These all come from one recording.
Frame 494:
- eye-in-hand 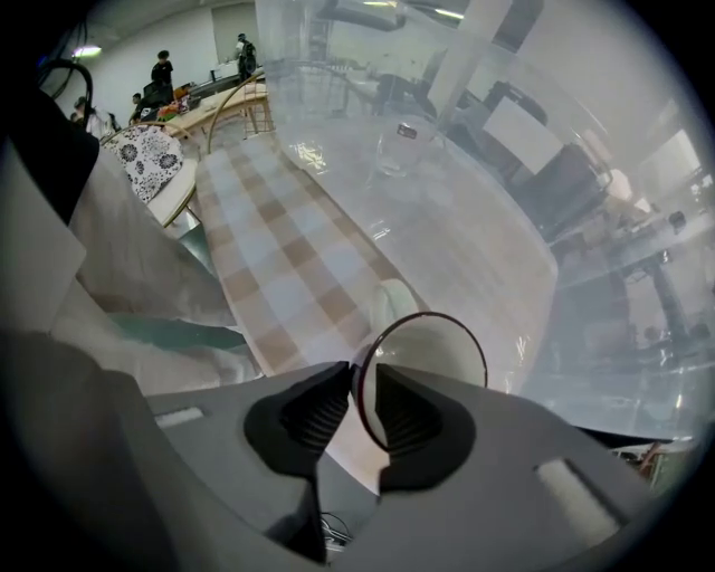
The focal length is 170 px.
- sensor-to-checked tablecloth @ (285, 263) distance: 0.17 m.
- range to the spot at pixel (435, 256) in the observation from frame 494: 0.21 m.
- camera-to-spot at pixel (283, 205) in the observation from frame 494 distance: 0.20 m.
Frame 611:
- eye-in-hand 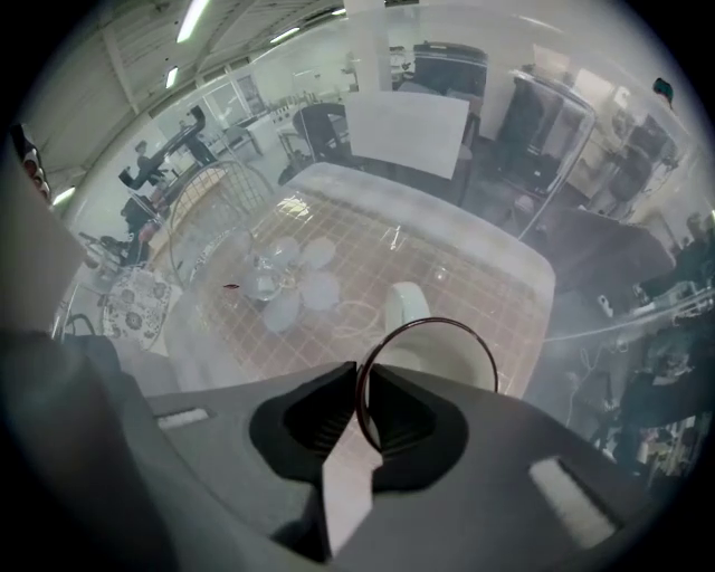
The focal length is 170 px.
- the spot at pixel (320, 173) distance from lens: 0.39 m.
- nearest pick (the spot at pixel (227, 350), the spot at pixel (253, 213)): The spot at pixel (227, 350).
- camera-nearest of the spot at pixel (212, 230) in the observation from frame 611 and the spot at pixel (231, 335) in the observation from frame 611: The spot at pixel (231, 335) in the observation from frame 611.
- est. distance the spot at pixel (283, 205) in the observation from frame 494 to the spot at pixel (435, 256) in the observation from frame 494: 0.21 m.
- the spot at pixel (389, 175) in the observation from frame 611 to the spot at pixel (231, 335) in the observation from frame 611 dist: 0.43 m.
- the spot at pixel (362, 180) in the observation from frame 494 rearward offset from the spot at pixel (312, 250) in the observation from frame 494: 0.06 m.
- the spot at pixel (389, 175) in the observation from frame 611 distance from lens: 0.32 m.
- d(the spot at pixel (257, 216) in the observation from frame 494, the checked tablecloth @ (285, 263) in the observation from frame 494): 0.08 m.
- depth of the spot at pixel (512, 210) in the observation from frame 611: 0.20 m.
